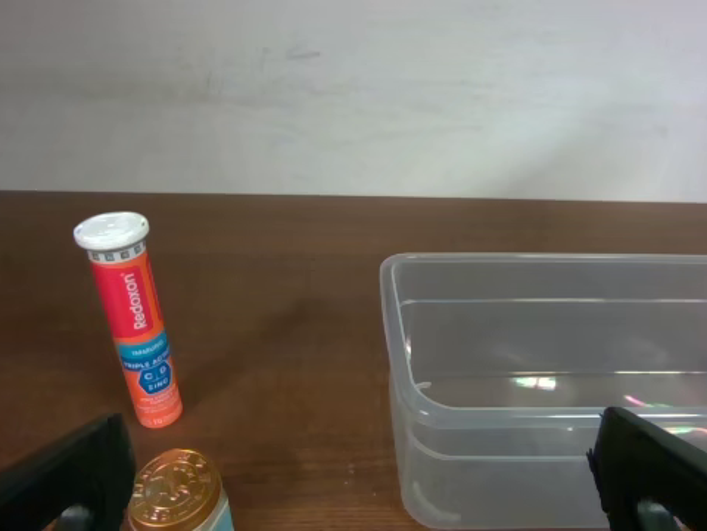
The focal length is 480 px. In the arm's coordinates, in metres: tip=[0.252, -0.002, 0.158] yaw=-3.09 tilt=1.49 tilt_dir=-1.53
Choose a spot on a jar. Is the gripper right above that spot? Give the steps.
Jar: at (176, 494)
Spot straight below the gripper: below the picture
Offset right in the picture ≈ -0.078 m
Offset up in the picture ≈ 0.063 m
Picture right, in the arm's axes = (cos(yaw), sin(yaw)) = (cos(-3.09), sin(-3.09)) = (-0.999, -0.052)
Picture up, in the arm's axes = (-sin(yaw), cos(yaw)) = (0.052, -0.999)
Move = offset right × picture right + offset up × picture up = -0.078 × (-0.999, -0.052) + 0.063 × (0.052, -0.999) = (0.081, -0.059) m
New position = tip + move = (0.252, -0.002) + (0.081, -0.059) = (0.333, -0.061) m
Length of the move = √(0.081² + (-0.059)²) = 0.100 m
Lined up (within 0.02 m)? 0.100 ≥ 0.02, so no
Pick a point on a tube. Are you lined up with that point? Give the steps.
Tube: at (137, 332)
Spot straight below the gripper: below the picture
Offset right in the picture ≈ -0.122 m
Offset up in the picture ≈ 0.142 m
Picture right, in the arm's axes = (cos(yaw), sin(yaw)) = (cos(-3.09), sin(-3.09)) = (-0.999, -0.052)
Picture up, in the arm's axes = (-sin(yaw), cos(yaw)) = (0.052, -0.999)
Move = offset right × picture right + offset up × picture up = -0.122 × (-0.999, -0.052) + 0.142 × (0.052, -0.999) = (0.129, -0.136) m
New position = tip + move = (0.252, -0.002) + (0.129, -0.136) = (0.381, -0.138) m
Length of the move = √(0.129² + (-0.136)²) = 0.187 m
Lined up (within 0.02 m)? 0.187 ≥ 0.02, so no
